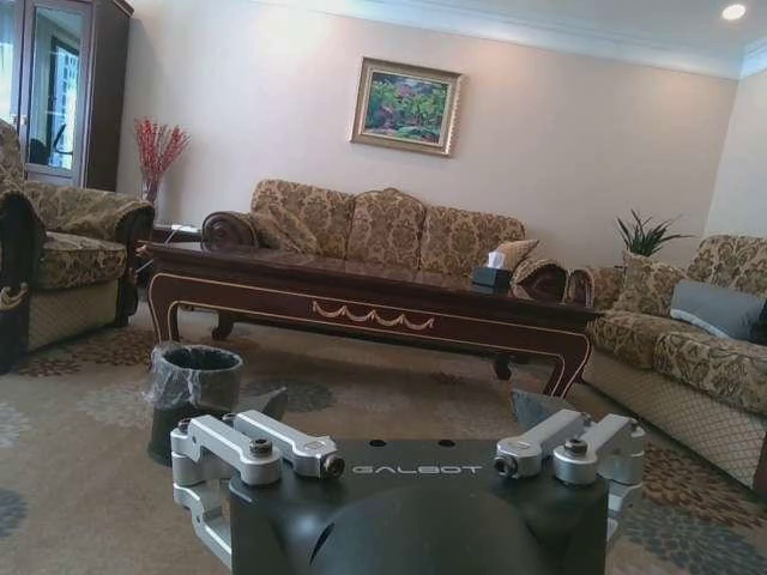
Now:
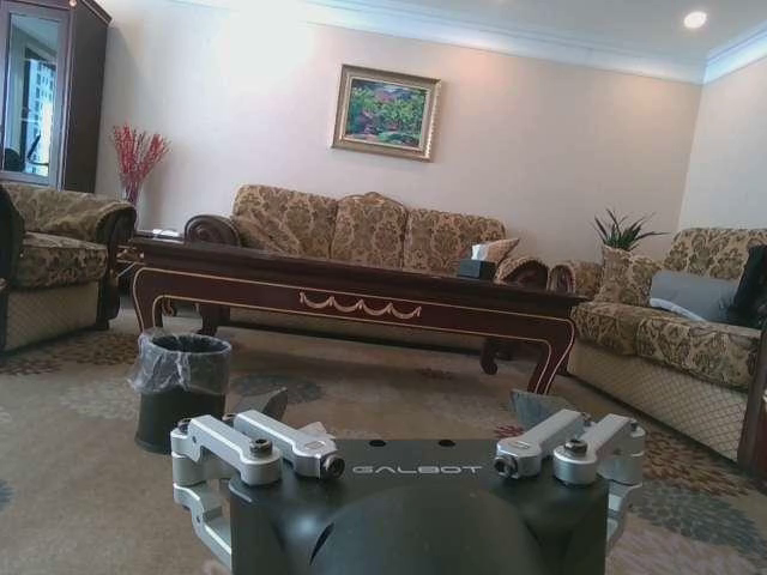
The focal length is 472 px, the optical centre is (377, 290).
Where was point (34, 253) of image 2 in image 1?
[54, 256]
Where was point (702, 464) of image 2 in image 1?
[716, 489]
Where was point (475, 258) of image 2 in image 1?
[490, 265]
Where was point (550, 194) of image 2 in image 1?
[572, 193]
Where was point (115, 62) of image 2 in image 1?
[137, 54]
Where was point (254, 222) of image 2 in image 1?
[271, 218]
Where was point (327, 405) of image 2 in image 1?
[338, 414]
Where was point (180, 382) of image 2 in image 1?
[190, 400]
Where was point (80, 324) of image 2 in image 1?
[100, 322]
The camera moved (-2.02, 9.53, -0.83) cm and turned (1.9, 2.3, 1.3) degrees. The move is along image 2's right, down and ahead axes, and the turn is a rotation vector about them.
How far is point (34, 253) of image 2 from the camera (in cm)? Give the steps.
Same point in image 1: (54, 256)
Lens distortion: small
Corrected for the turn = (54, 256) rotated by (-1.9, -2.3, -1.3) degrees = (25, 279)
Shift in y = 279 - 253 = 26 px
Pixels from centre = 279 - 290 = -11 px
Depth = (focal length × move down - pixels from centre × move ahead) / shift = (472 × 9.53 - (-11) × (-0.83)) / 26 = (4498.16 - 9.13) / 26 = 4489.03 / 26 = 172.7 cm
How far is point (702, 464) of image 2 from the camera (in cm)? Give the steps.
Same point in image 1: (716, 489)
Lens distortion: small
Corrected for the turn = (716, 489) rotated by (-1.9, -2.3, -1.3) degrees = (697, 494)
Shift in y = 494 - 464 = 30 px
Pixels from centre = 494 - 290 = 204 px
Depth = (focal length × move down - pixels from centre × move ahead) / shift = (472 × 9.53 - 204 × (-0.83)) / 30 = (4498.16 - (-169.32)) / 30 = 4667.48 / 30 = 155.6 cm
